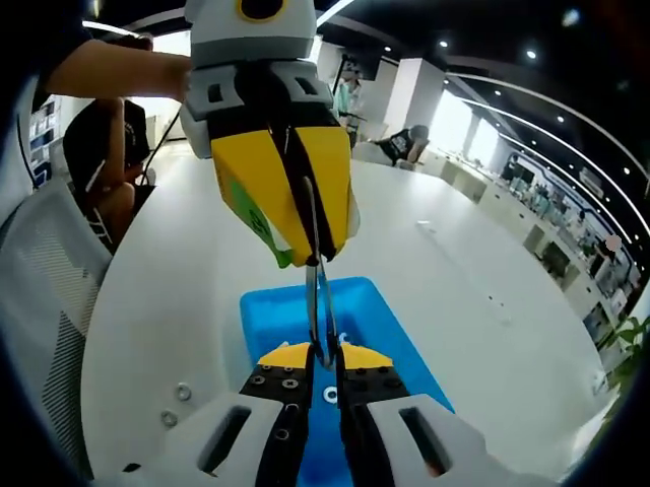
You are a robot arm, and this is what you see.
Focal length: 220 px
**Question:** Which of the two, the spot at pixel (468, 248) or the spot at pixel (186, 328), is further from the camera?
**Answer:** The spot at pixel (468, 248).

**Question:** Find the depth of the spot at pixel (494, 355). Report lengths in cm.
**Answer:** About 20.3 cm.

**Question:** Camera-to-spot at pixel (478, 209) range? Report lengths in cm.
**Answer:** About 77.5 cm.

**Question:** Determine whether the spot at pixel (343, 166) is located at a distance greater than 19 cm from the camera.
**Answer:** No.

**Question:** The spot at pixel (461, 130) farther than the spot at pixel (455, 354) by? Report lengths in cm.
**Answer:** About 343.6 cm.

